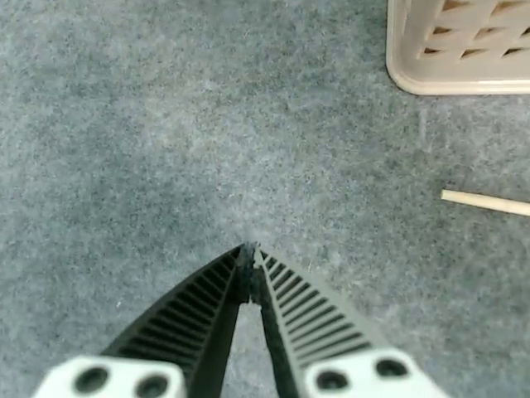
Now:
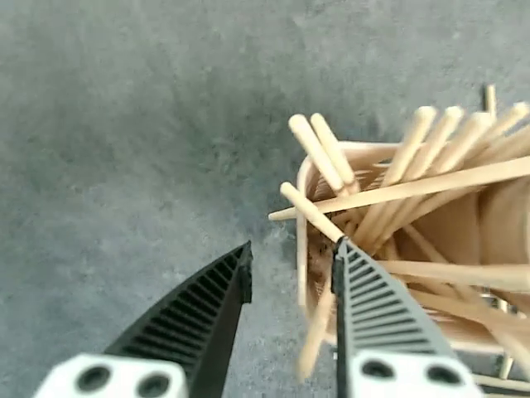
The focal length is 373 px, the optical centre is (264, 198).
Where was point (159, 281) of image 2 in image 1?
[182, 87]
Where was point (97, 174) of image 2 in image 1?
out of view
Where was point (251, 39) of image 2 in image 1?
out of view
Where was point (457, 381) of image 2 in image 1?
on the gripper
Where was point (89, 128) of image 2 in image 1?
out of view
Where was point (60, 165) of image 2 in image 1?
out of view
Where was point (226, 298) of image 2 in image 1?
on the gripper
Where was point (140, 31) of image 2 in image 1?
out of view
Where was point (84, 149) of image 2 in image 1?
out of view
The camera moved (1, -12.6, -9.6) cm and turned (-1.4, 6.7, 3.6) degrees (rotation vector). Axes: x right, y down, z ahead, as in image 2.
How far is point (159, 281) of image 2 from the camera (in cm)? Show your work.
Match in image 1: (182, 87)
Lens distortion: small
Corrected for the turn = (182, 87) rotated by (1.4, -6.7, -3.6) degrees = (127, 80)
Shift in y = 80 - 281 = -201 px
Pixels from centre = 80 - 198 = -118 px
Depth = (focal length * move down - pixels from centre * move ahead) / shift = (373 * (-12.6) - (-118) * (-9.6)) / (-201) = (-4699.8 - 1132.8) / (-201) = -5832.6 / (-201) = 29.0 cm
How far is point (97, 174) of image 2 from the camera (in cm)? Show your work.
Match in image 1: out of view, so can't triangulate
Depth by eye: about 30.5 cm
